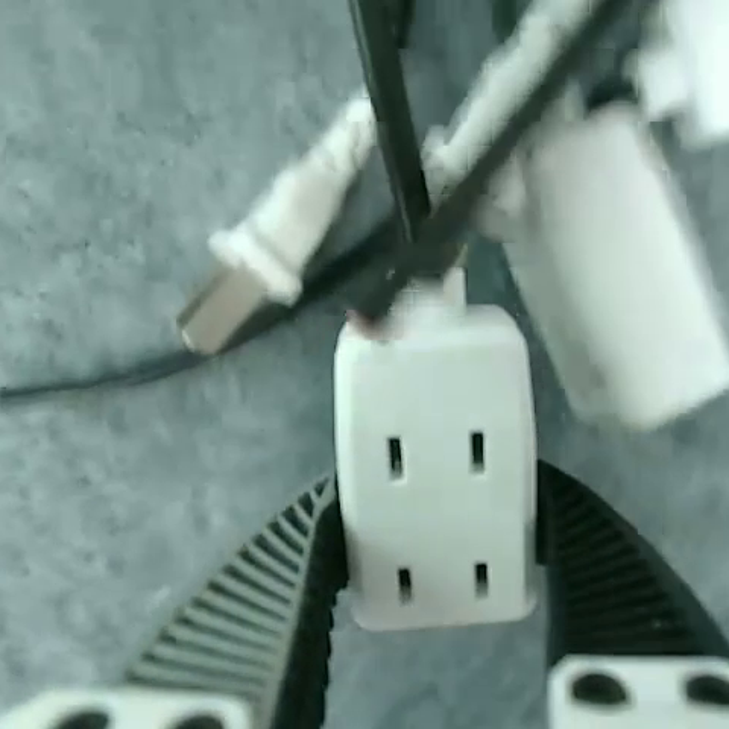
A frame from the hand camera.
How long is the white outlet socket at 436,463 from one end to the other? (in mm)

52 millimeters

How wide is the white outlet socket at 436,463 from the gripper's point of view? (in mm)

30 millimeters

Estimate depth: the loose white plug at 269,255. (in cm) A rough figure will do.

10 centimeters

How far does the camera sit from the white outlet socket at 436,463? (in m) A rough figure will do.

0.10 meters

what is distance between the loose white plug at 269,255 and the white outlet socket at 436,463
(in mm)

40 millimeters

